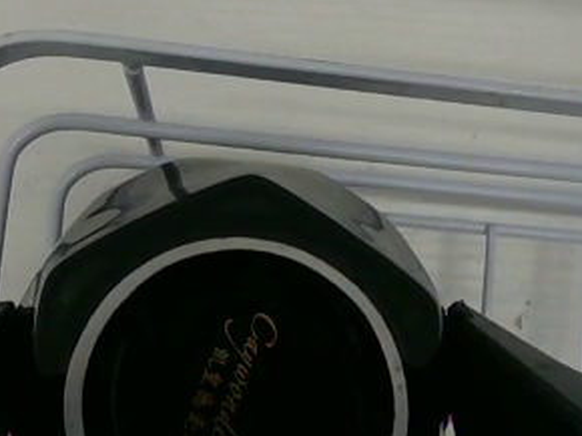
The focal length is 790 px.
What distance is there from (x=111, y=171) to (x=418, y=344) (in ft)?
0.487

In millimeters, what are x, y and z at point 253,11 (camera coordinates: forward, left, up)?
(243, 12, 64)

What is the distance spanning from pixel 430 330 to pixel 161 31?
0.517ft

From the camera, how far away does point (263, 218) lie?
0.366 feet

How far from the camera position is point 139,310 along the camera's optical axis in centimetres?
10.8

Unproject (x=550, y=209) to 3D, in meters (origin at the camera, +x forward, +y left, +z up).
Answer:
(0.250, -0.080, 0.003)

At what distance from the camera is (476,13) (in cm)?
24.9

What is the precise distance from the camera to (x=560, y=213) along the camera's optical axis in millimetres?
250

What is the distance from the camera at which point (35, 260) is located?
0.235 m

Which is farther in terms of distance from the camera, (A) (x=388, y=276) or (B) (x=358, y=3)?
(B) (x=358, y=3)

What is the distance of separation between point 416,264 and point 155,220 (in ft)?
0.141

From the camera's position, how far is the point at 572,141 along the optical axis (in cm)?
25.1

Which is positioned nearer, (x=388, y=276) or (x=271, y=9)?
(x=388, y=276)

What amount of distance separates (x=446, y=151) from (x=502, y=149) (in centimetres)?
1.8

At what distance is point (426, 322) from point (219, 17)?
0.507 ft

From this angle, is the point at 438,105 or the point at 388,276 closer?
the point at 388,276

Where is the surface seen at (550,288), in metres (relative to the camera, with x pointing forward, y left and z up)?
(0.249, -0.079, -0.021)

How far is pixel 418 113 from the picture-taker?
24.7 cm

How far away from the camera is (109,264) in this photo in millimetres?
109

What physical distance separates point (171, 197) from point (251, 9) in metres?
0.142

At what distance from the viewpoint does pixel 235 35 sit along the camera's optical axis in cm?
24.2
